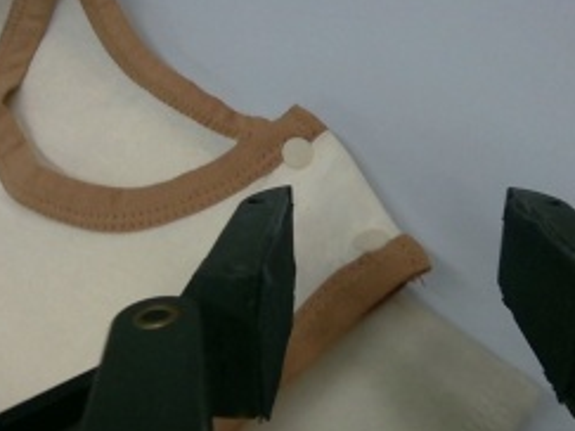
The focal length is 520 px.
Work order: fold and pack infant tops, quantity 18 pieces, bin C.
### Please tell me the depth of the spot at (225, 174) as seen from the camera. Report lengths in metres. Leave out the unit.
0.154

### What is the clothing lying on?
A plain, pale bluish-grey surface

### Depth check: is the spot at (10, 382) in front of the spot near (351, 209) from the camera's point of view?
yes

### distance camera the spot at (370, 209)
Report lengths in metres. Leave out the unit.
0.144

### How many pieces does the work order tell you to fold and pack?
18 pieces

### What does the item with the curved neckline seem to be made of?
Soft fabric

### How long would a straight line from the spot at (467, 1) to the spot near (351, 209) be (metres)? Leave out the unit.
0.101

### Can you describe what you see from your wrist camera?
A cream garment with brown trim around its neckline and sleeve edge lies on a plain, pale bluish-grey surface. Two pale round snaps are visible near the shoulder. My dark gripper fingers reach into the view from the bottom and the right.

